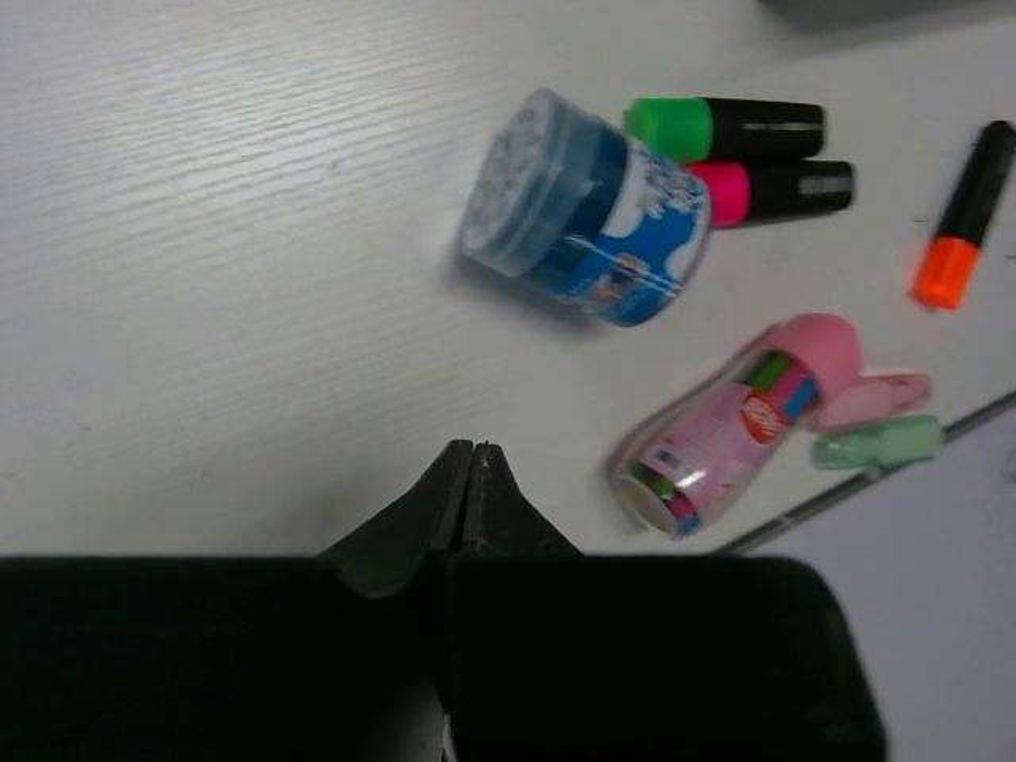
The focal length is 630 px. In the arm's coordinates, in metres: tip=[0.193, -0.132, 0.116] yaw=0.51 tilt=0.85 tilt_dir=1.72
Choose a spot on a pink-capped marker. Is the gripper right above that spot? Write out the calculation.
Pink-capped marker: pixel (880, 397)
Going straight down, the gripper lands at: (382, 400)
Offset right in the image ≈ 0.265 m
Offset up in the image ≈ -0.008 m
Image right, in the arm's axes = (cos(yaw), sin(yaw)) = (cos(0.51), sin(0.51)) = (0.873, 0.488)
Image up, in the arm's axes = (-sin(yaw), cos(yaw)) = (-0.488, 0.873)
Move = offset right × image right + offset up × image up = 0.265 × (0.873, 0.488) + (-0.008) × (-0.488, 0.873) = (0.235, 0.122) m
New position = tip + move = (0.193, -0.132) + (0.235, 0.122) = (0.428, -0.010) m
Distance to move = √(0.235² + 0.122²) = 0.265 m
Lined up (within 0.02 m)? 0.265 ≥ 0.02, so no
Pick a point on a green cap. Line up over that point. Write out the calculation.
Green cap: pixel (894, 443)
Going straight down, the gripper lands at: (382, 400)
Offset right in the image ≈ 0.279 m
Offset up in the image ≈ -0.034 m
Image right, in the arm's axes = (cos(yaw), sin(yaw)) = (cos(0.51), sin(0.51)) = (0.873, 0.488)
Image up, in the arm's axes = (-sin(yaw), cos(yaw)) = (-0.488, 0.873)
Move = offset right × image right + offset up × image up = 0.279 × (0.873, 0.488) + (-0.034) × (-0.488, 0.873) = (0.260, 0.106) m
New position = tip + move = (0.193, -0.132) + (0.260, 0.106) = (0.453, -0.026) m
Distance to move = √(0.260² + 0.106²) = 0.281 m
Lined up to begin with (within 0.02 m)? 0.281 ≥ 0.02, so no
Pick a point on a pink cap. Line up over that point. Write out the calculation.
Pink cap: pixel (819, 340)
Going straight down, the gripper lands at: (382, 400)
Offset right in the image ≈ 0.191 m
Offset up in the image ≈ 0.024 m
Image right, in the arm's axes = (cos(yaw), sin(yaw)) = (cos(0.51), sin(0.51)) = (0.873, 0.488)
Image up, in the arm's axes = (-sin(yaw), cos(yaw)) = (-0.488, 0.873)
Move = offset right × image right + offset up × image up = 0.191 × (0.873, 0.488) + 0.024 × (-0.488, 0.873) = (0.155, 0.114) m
New position = tip + move = (0.193, -0.132) + (0.155, 0.114) = (0.348, -0.018) m
Distance to move = √(0.155² + 0.114²) = 0.192 m
Lined up to begin with (within 0.02 m)? 0.192 ≥ 0.02, so no
